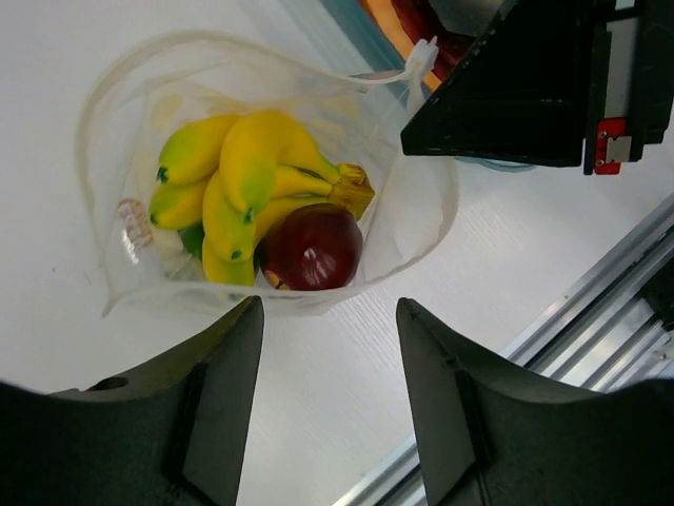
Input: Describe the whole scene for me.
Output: An open translucent bag holding a bunch of yellow bananas with green tips and a dark red round fruit sits on a white surface. Two black gripper fingers come in from the bottom, and another black gripper part is at the upper right near a partly visible bluish container. Metal rails run along the lower right edge of the surface.
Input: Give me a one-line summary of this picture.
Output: A wrist camera looks down at an open, see-through bag of fruit on a white surface, with black gripper parts around the edges.
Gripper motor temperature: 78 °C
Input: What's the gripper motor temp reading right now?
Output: The gripper motor is at 78 °C.
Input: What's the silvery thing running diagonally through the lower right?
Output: Grooved metal rails
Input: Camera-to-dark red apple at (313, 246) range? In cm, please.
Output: 30.9 cm
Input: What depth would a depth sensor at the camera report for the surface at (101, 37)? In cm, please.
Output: 40.7 cm
